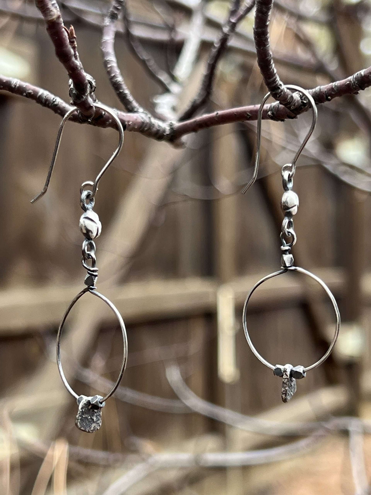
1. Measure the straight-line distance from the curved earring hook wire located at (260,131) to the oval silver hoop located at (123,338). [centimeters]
4 cm.
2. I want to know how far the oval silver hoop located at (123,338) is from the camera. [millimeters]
120 mm.
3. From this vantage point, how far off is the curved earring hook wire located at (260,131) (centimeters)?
12 cm.
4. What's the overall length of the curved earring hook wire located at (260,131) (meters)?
0.02 m.
